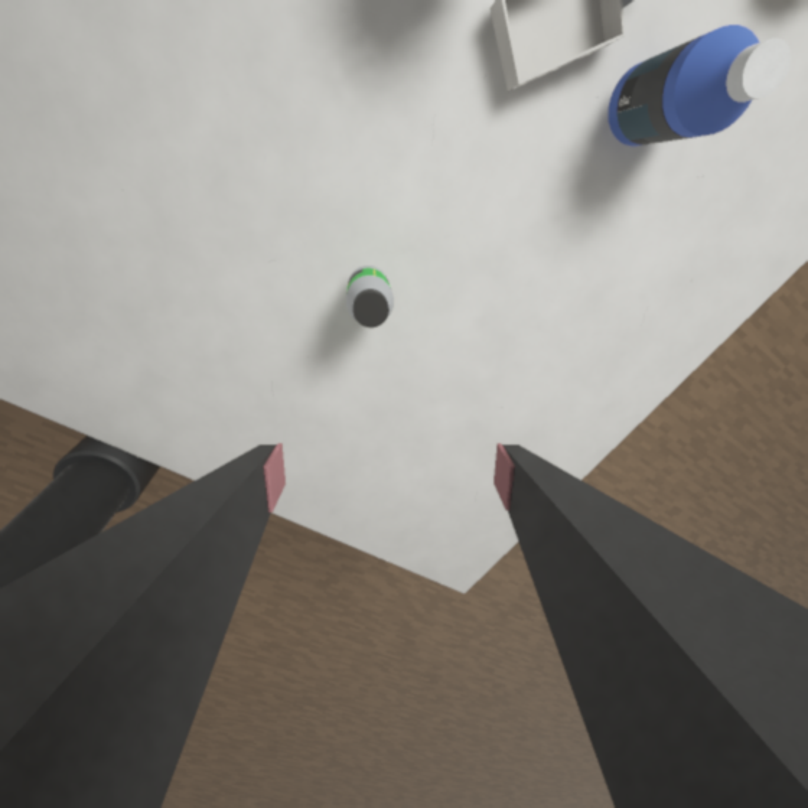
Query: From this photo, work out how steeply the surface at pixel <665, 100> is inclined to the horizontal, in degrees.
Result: 90 degrees
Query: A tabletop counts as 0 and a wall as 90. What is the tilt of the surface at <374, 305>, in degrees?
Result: 0 degrees
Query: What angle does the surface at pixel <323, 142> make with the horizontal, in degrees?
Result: 0 degrees
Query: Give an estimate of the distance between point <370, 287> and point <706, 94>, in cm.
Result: 26.9 centimetres
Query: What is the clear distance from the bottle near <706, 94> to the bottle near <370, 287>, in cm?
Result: 24.3 centimetres
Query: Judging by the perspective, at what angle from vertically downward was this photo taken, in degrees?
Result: 28 degrees
